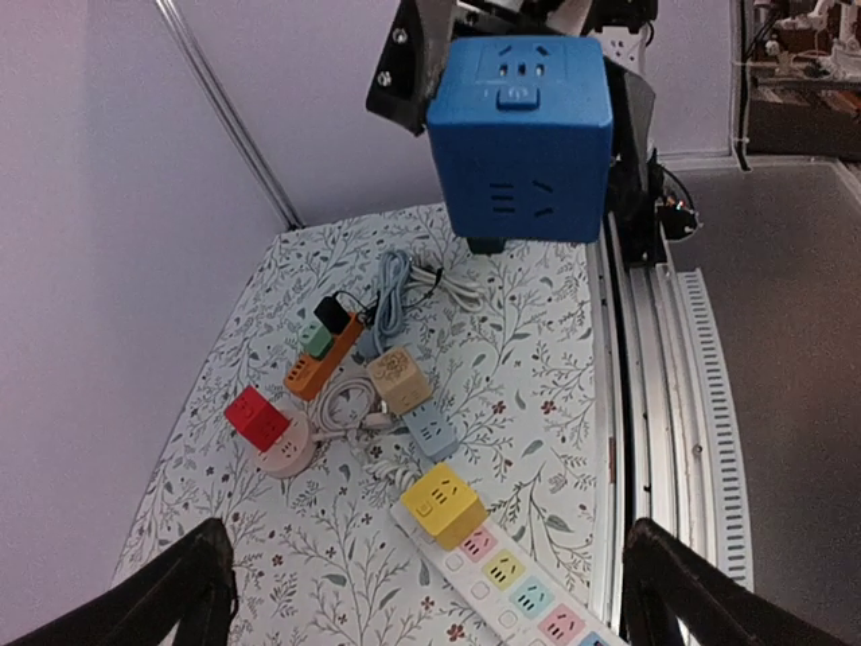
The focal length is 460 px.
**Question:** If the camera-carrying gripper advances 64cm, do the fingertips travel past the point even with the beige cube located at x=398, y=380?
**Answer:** Yes

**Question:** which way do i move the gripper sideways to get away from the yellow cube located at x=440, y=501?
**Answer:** left

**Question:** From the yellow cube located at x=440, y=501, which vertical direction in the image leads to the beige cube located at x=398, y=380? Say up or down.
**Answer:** up

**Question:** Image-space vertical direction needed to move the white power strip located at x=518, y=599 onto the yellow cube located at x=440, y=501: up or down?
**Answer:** up

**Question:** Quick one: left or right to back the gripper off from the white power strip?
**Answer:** left

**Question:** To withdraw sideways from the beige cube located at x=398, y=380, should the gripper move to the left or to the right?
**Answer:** right

